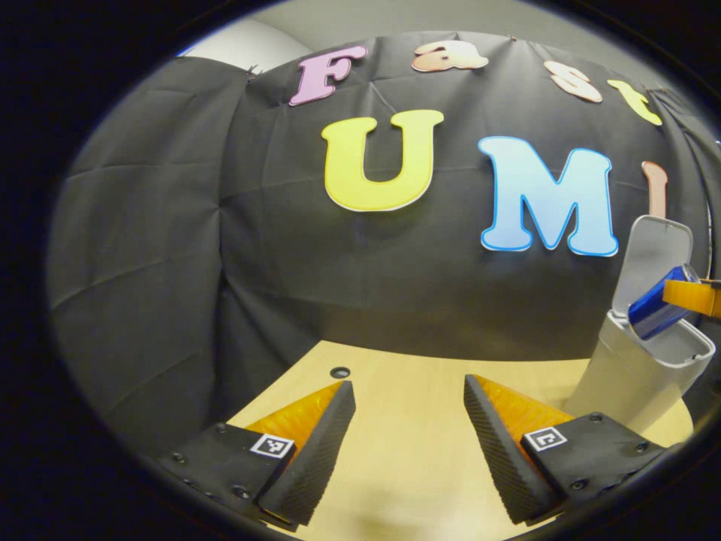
What is the depth value of the bare wooden table at column 411, row 451?

13.7 in

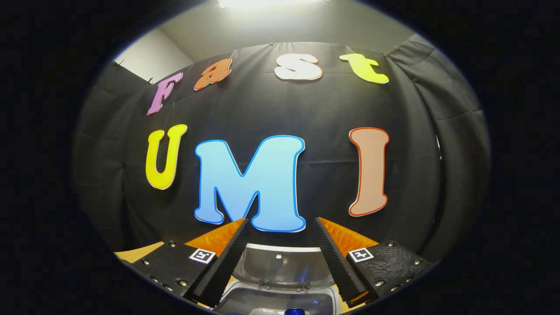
What is the depth value of the point at column 305, row 136?

14.0 in

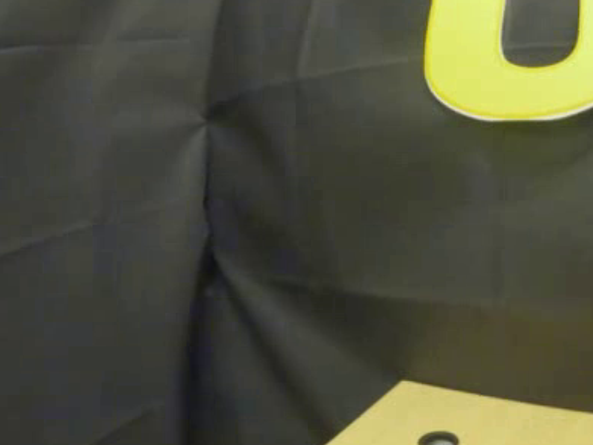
What is the depth value of the point at column 323, row 348?

32.4 in

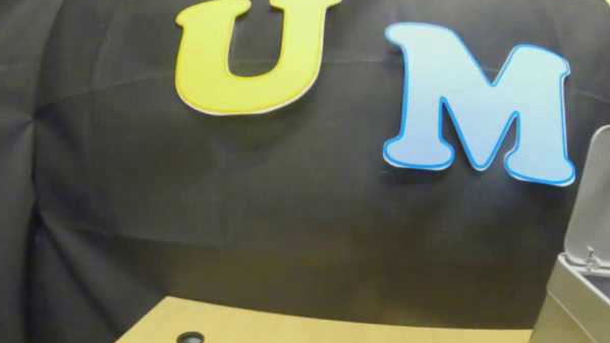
What is the depth value of the point at column 448, row 76?

21.7 in

